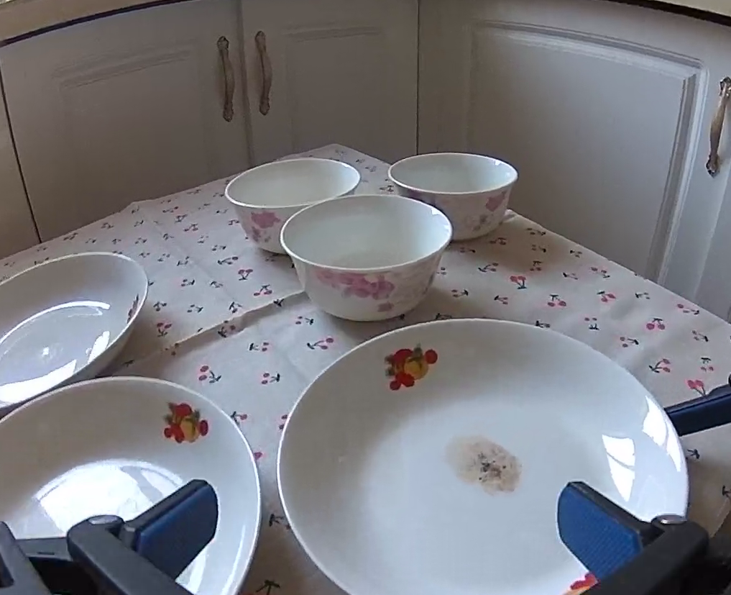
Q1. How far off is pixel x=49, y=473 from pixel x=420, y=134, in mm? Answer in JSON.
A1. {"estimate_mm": 1001}

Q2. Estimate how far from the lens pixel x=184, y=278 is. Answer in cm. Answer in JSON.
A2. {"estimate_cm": 41.8}

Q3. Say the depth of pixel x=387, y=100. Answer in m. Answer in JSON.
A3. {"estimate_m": 1.010}

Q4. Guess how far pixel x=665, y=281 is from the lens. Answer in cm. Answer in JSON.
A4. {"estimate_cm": 74.7}

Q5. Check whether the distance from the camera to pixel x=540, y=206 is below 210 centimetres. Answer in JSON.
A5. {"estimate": true}

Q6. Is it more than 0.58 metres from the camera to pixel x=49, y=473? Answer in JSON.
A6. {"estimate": false}

